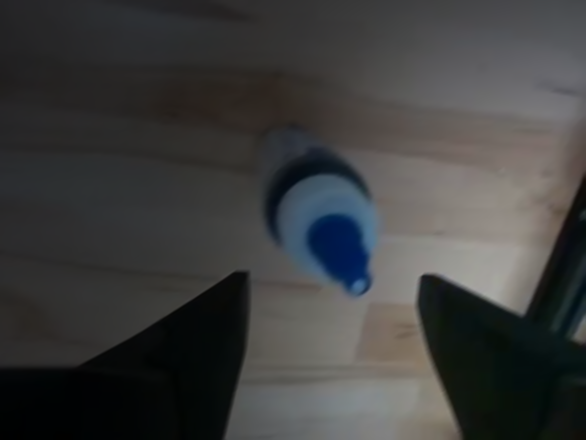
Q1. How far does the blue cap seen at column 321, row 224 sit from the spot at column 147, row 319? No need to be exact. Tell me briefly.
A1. Around 16 centimeters, point to point.

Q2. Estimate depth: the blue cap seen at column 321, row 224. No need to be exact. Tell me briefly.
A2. Close to 11 centimeters.

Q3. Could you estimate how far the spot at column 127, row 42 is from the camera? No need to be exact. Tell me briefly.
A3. It's about 17 centimeters away.

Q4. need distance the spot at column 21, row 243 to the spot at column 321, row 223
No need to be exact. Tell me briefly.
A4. Roughly 17 centimeters in a straight line.

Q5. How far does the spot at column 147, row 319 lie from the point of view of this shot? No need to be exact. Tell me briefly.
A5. 23 centimeters, roughly.

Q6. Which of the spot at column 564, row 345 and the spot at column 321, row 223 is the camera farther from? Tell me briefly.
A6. The spot at column 321, row 223, it's more distant.

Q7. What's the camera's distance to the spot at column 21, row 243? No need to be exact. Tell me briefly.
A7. Close to 20 centimeters.

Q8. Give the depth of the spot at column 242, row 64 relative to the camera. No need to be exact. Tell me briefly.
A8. Depth: 18 centimeters.

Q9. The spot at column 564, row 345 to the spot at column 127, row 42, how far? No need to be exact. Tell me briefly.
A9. The distance is about 19 centimeters.

